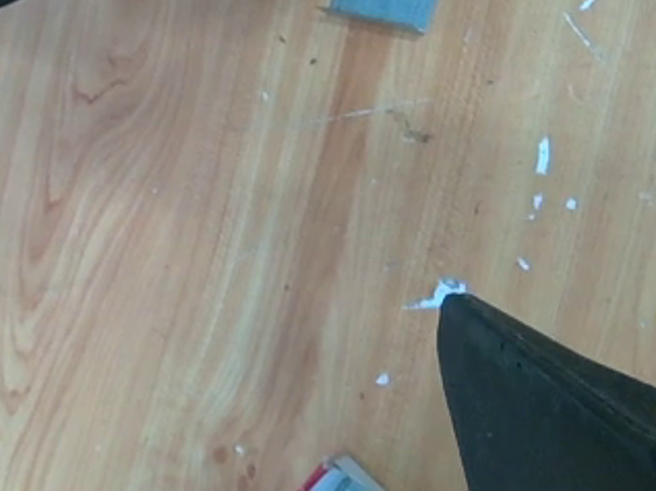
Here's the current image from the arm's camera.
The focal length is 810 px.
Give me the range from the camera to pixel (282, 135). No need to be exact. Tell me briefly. 24 centimetres from the camera.
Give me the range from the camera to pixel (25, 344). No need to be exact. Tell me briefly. 29 centimetres from the camera.
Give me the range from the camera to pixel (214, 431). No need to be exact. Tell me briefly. 25 centimetres from the camera.
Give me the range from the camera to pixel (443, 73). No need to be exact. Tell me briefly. 22 centimetres from the camera.
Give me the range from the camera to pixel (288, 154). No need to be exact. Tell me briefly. 24 centimetres from the camera.
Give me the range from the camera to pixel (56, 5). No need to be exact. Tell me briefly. 29 centimetres from the camera.
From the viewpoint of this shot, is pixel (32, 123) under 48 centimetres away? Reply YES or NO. YES.
